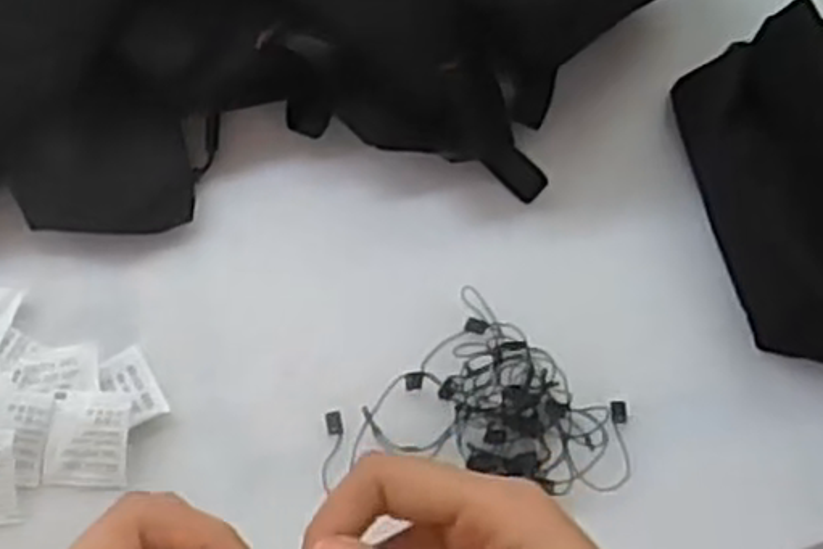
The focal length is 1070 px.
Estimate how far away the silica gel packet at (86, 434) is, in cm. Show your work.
Edges: (86, 391), (86, 488)
Real size ≈ 4.4 cm
Apparent size = 488 − 391 = 97 px
Depth = focal length × real size ÷ apparent size = 1070 × 4.4 ÷ 97 = 48.5 cm
